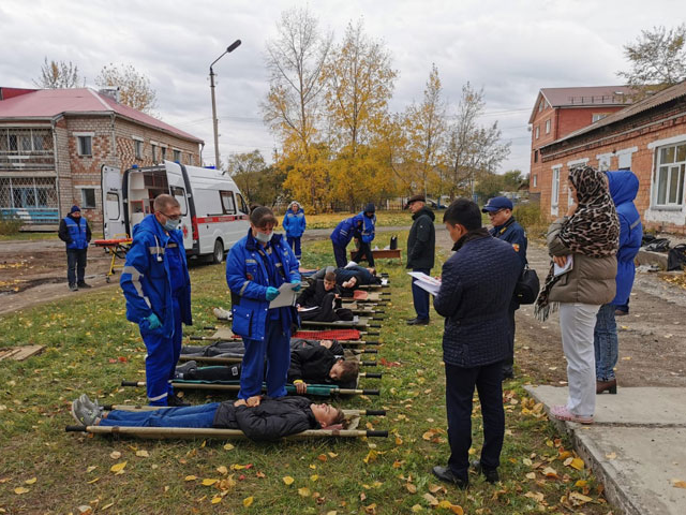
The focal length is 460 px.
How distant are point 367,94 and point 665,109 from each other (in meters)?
24.4

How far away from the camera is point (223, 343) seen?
5.99 metres

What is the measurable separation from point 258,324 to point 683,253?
11.4 m

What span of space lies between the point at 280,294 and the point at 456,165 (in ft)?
136

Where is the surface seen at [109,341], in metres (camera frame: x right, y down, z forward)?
(-3.43, 1.24, 6.61)

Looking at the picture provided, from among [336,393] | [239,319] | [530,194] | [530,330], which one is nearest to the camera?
[239,319]

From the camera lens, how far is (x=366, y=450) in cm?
375

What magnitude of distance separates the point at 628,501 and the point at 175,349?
3837mm

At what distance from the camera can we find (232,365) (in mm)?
5450

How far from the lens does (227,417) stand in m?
3.84

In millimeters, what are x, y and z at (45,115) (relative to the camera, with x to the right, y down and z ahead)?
(-18822, -8984, 28351)

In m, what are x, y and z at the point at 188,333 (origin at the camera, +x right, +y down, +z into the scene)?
(-2.42, 1.18, 7.04)

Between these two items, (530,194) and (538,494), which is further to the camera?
(530,194)

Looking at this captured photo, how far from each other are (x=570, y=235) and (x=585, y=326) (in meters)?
0.69

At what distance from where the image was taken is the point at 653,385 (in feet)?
16.1

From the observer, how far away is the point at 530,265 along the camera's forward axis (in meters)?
13.6

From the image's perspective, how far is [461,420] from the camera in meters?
3.04

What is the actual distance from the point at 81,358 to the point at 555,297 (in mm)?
5676

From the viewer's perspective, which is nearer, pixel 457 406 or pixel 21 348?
pixel 457 406

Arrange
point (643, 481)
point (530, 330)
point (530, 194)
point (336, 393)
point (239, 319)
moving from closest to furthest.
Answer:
point (643, 481) → point (239, 319) → point (336, 393) → point (530, 330) → point (530, 194)

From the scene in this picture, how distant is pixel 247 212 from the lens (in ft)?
54.0

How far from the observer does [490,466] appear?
326 cm

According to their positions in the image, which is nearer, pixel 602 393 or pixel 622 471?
pixel 622 471
